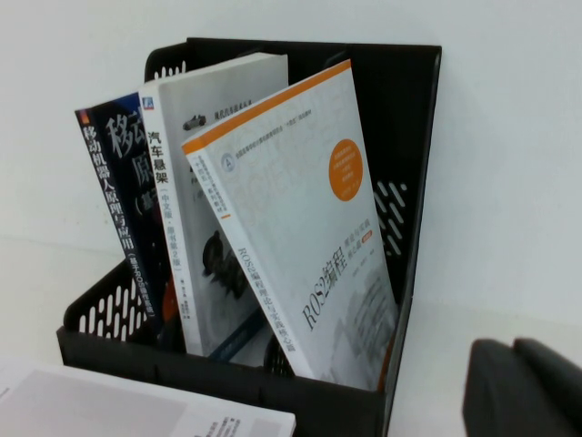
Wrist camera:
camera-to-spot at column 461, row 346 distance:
22 in.
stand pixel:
column 409, row 164
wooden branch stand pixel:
Not in frame.
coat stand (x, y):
Not in this picture.
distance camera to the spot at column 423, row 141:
20 in.
